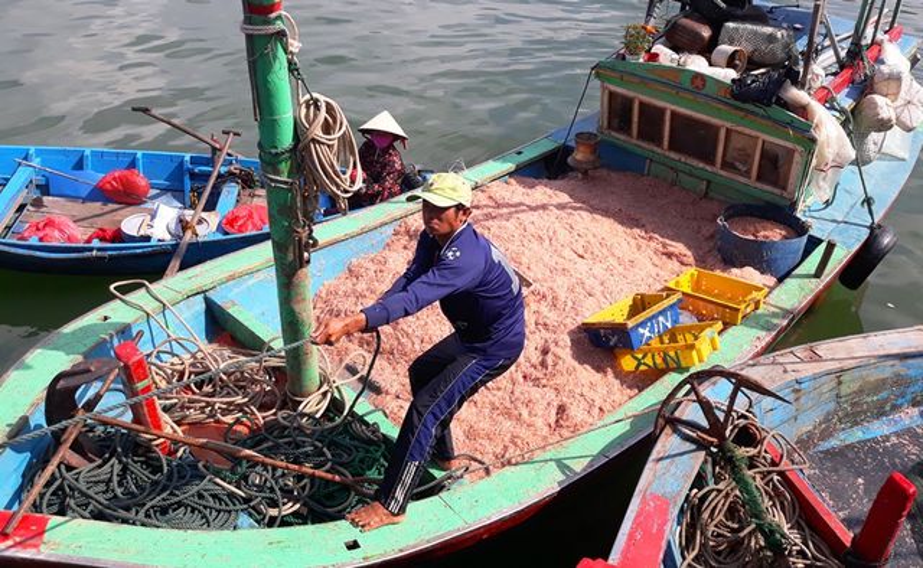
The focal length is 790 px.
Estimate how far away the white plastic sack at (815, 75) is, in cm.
645.7
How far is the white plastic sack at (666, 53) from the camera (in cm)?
705.9
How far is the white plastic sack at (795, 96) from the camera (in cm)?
605.1
